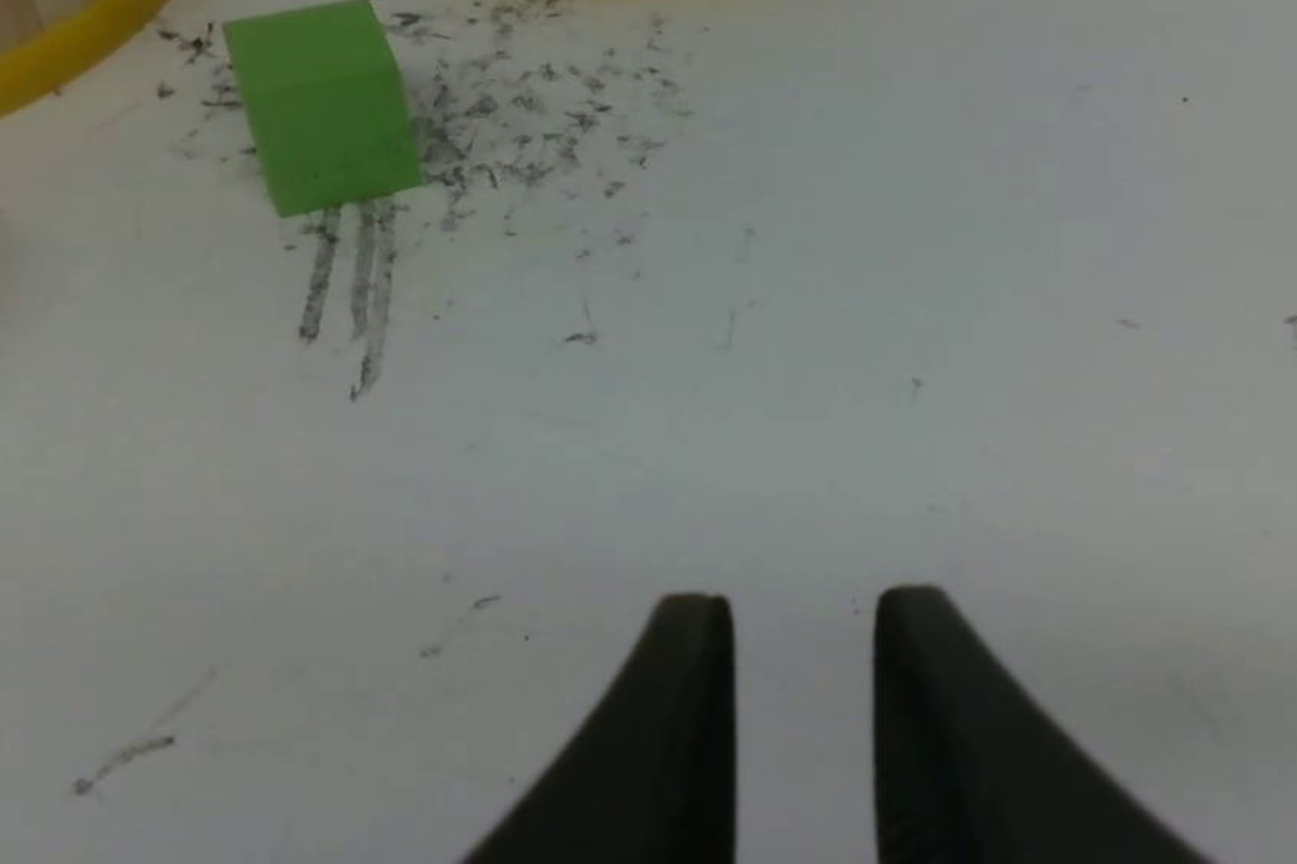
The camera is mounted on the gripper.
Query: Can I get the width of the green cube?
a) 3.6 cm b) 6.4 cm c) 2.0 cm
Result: a
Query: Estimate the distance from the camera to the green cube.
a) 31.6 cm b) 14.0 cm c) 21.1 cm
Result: a
